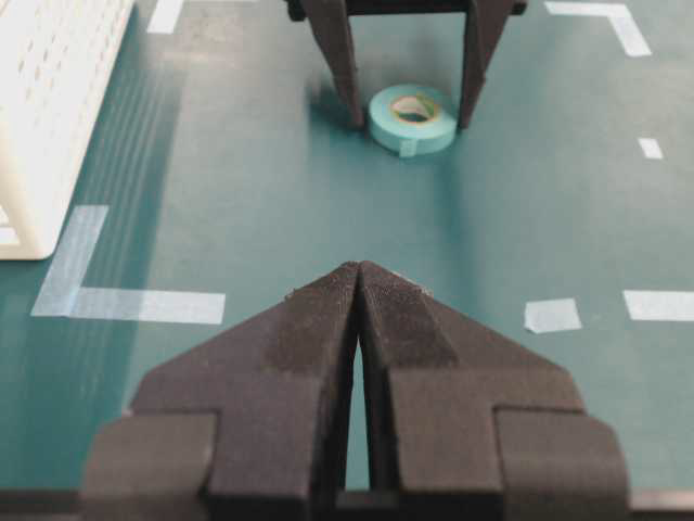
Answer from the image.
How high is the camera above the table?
26 cm
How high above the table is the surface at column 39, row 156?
5 cm
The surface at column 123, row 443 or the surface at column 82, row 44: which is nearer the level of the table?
the surface at column 82, row 44
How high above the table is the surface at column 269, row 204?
0 cm
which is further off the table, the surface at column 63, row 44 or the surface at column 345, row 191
the surface at column 63, row 44
